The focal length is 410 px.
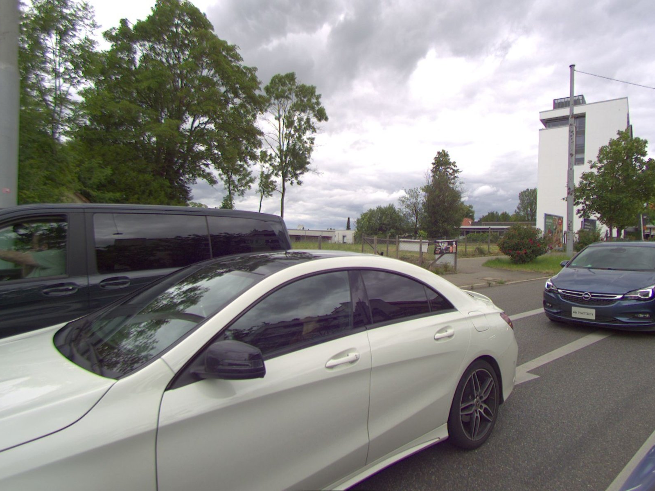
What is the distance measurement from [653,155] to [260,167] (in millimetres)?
32452

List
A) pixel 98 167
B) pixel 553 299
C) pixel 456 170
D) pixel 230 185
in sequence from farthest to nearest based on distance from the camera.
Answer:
pixel 456 170 > pixel 230 185 > pixel 98 167 > pixel 553 299

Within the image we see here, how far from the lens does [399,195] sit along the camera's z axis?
62.7 metres

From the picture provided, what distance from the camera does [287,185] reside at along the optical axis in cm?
3345

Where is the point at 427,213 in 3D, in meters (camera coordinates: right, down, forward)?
(15.29, -4.66, 61.46)

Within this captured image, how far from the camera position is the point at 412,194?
60499mm

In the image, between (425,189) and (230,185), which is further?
(425,189)

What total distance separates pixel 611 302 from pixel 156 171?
2756 centimetres

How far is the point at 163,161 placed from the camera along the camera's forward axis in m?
26.2

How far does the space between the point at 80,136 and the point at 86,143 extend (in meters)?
0.72

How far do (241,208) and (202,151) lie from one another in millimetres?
21020

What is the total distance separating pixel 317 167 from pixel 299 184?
2563 mm

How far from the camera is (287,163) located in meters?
34.5

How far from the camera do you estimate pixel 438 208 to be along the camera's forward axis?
59.6 meters

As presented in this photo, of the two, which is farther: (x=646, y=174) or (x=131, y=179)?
(x=646, y=174)

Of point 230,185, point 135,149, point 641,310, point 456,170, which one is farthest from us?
point 456,170

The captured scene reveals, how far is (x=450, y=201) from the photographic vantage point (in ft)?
198

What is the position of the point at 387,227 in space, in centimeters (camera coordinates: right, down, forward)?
(865, -250, 5854)

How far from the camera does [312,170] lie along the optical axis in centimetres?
3544

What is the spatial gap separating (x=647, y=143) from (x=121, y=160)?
3221 centimetres

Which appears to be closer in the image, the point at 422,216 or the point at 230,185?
the point at 230,185

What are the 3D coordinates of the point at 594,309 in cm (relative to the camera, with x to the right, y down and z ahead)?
(409, 94, 608)

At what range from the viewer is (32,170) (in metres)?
8.63
